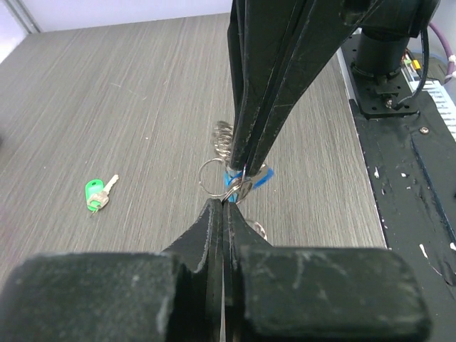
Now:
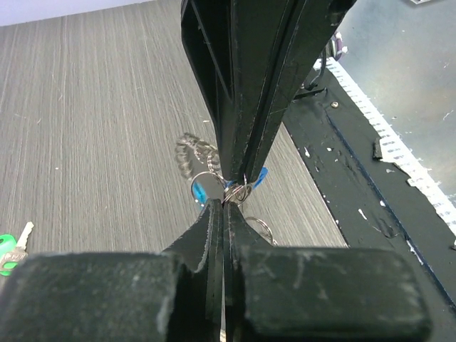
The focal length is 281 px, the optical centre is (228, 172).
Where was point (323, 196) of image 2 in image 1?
[382, 220]
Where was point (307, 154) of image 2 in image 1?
[376, 175]
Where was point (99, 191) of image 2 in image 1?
[173, 163]
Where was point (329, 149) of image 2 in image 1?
[404, 174]
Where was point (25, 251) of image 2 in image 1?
[107, 195]
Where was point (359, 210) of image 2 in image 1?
[420, 245]
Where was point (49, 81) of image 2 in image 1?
[160, 68]
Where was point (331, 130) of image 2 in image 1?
[412, 156]
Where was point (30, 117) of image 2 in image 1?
[139, 95]
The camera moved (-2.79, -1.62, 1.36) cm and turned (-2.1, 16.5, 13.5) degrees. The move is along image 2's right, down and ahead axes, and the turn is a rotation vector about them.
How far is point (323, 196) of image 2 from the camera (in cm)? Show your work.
In image 1: (382, 220)
Lens distortion: small
With the camera's turn undone = (382, 220) rotated by (2.1, -16.5, -13.5) degrees = (294, 181)
Shift in x = 294 - 323 = -29 px
Pixels from centre = 294 - 228 = 66 px
Depth = (focal length * move right - pixels from centre * move ahead) / shift = (281 * (-2.79) - 66 * 1.36) / (-29) = (-783.99 - 89.76) / (-29) = -873.75 / (-29) = 30.1 cm
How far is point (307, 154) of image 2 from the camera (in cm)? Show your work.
In image 1: (376, 175)
Lens distortion: small
With the camera's turn undone = (376, 175) rotated by (2.1, -16.5, -13.5) degrees = (281, 143)
Shift in x = 281 - 307 = -26 px
Pixels from centre = 281 - 228 = 53 px
Depth = (focal length * move right - pixels from centre * move ahead) / shift = (281 * (-2.79) - 53 * 1.36) / (-26) = (-783.99 - 72.08) / (-26) = -856.07 / (-26) = 32.9 cm
